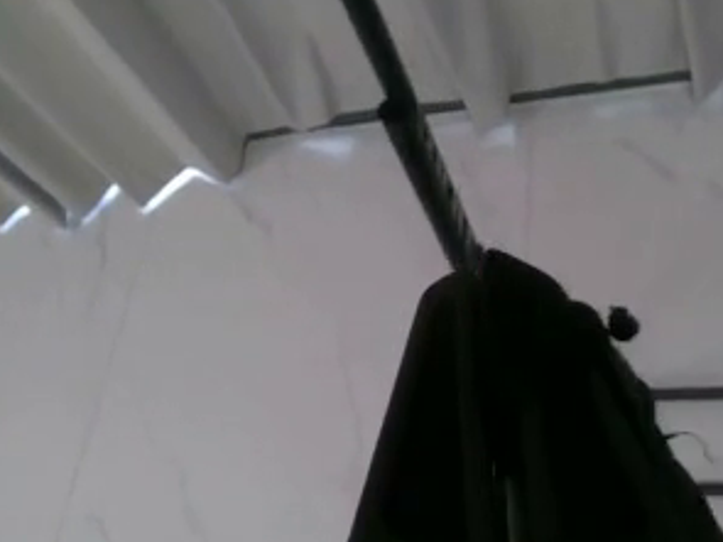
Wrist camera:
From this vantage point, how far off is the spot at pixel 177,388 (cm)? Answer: Roughly 146.5 cm.
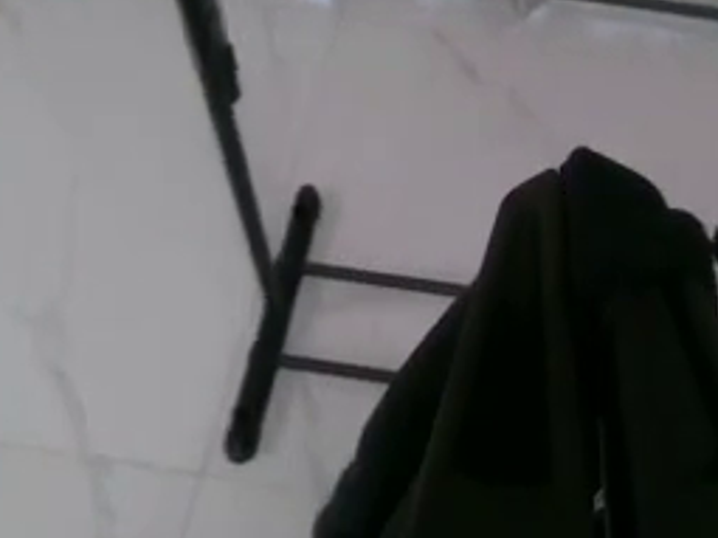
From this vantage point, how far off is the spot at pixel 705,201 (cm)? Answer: Roughly 135.4 cm.
